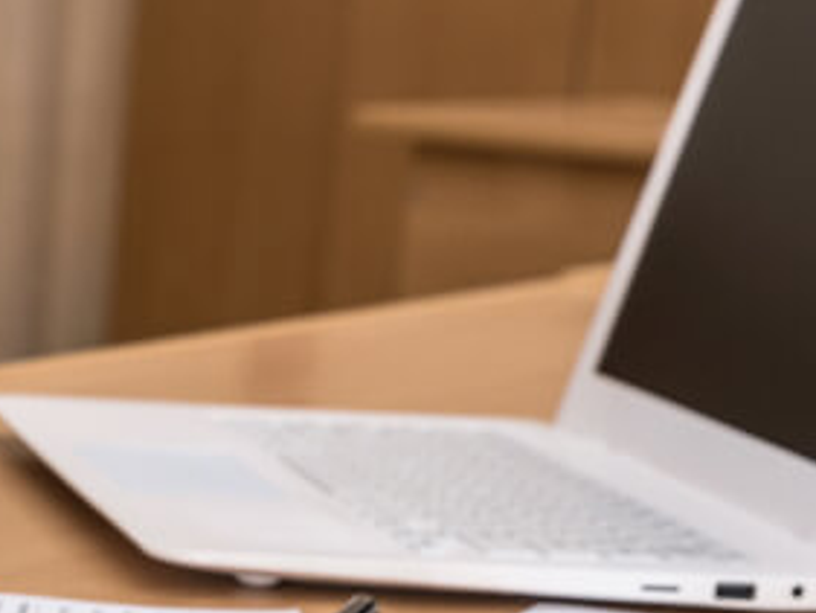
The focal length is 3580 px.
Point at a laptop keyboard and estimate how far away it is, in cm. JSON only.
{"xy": [480, 498], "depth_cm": 132.1}
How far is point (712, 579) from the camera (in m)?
1.20
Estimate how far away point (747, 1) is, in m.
1.45
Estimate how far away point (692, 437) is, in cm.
137.7
